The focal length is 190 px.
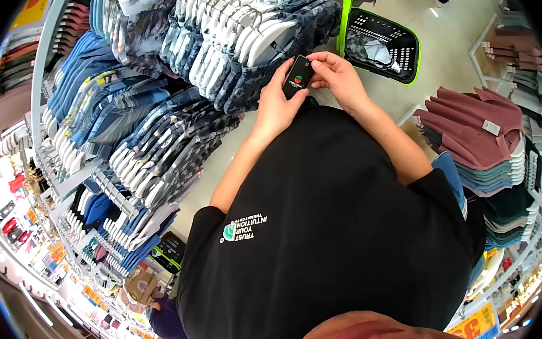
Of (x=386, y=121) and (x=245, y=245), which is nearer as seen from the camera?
(x=245, y=245)

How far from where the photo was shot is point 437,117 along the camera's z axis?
863 mm

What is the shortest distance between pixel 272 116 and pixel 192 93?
1.466ft

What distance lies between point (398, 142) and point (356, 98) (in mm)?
121

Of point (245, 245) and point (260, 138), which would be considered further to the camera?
point (260, 138)

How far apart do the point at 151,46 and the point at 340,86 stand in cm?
45.3

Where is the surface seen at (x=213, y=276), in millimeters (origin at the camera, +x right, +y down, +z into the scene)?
(-72, 134, 207)

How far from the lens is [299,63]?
32.8cm

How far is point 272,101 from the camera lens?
13.37 inches

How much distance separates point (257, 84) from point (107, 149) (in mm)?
496

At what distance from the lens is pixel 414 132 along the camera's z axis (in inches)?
46.79

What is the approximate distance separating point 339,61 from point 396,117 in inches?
55.51

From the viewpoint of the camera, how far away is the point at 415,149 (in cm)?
32.0

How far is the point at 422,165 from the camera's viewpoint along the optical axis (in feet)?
1.037

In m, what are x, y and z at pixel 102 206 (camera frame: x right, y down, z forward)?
(-0.779, 0.169, 0.622)

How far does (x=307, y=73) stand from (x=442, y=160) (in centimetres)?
74.2

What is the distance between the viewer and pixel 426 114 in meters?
0.881

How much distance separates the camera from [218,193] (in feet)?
1.346

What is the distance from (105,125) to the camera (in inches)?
14.84

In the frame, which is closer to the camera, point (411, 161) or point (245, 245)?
point (245, 245)

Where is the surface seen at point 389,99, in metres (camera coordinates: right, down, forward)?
(0.935, -0.557, 1.249)
